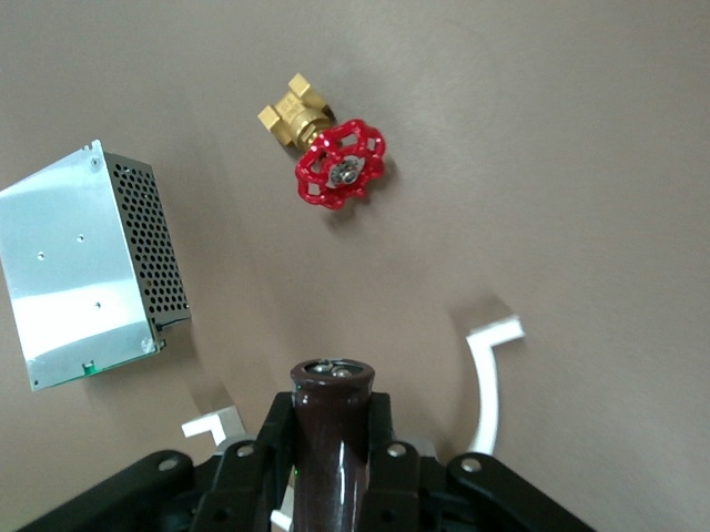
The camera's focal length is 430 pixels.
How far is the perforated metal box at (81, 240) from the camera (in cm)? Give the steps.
Actual size ≈ 12.8 cm
Edge pixels: (60, 160), (115, 365)
Size in pixels = √((115 − 60)² + (365 − 160)²) = 212 px
Distance = focal length × actual size / size in pixels = 430 × 12.8 / 212 = 26.0 cm
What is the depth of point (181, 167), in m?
0.279
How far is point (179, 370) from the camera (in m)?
0.278
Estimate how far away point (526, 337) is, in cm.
22.3
